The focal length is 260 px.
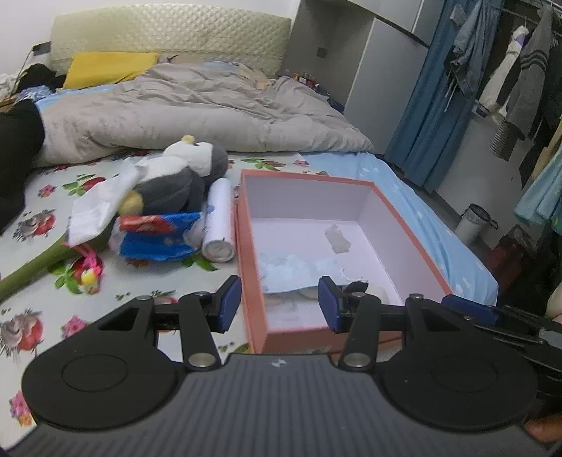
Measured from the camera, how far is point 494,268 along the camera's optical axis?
1.222 metres

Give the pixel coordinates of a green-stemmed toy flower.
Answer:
(31,266)

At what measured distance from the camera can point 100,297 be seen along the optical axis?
1.112ft

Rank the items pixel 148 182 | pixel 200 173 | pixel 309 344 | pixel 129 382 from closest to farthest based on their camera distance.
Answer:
pixel 129 382 → pixel 309 344 → pixel 148 182 → pixel 200 173

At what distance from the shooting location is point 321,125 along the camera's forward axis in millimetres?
924

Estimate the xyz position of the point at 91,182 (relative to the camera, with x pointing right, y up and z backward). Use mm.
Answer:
(-468, 97, -525)

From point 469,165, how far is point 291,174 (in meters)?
2.095

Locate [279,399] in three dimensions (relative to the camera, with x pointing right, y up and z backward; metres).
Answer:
(0.000, -0.037, -0.046)

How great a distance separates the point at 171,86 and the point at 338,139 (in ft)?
2.285

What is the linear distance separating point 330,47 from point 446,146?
1296mm

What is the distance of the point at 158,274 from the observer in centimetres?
40.8

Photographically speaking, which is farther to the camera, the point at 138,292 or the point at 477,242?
the point at 477,242

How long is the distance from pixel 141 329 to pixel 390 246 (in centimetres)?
52.0

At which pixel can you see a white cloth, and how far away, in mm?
[98, 207], 388 mm

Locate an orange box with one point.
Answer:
[242,225]

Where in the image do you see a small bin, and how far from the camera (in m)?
(474, 221), 1.629 m

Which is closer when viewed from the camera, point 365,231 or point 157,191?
point 157,191

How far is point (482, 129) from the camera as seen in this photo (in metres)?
1.600

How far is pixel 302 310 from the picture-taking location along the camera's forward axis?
415mm

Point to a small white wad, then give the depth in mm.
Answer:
(337, 239), 558 mm

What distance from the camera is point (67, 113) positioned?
601 mm

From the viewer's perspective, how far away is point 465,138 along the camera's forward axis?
178.8cm

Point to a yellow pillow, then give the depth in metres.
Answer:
[108,66], 1.168 metres
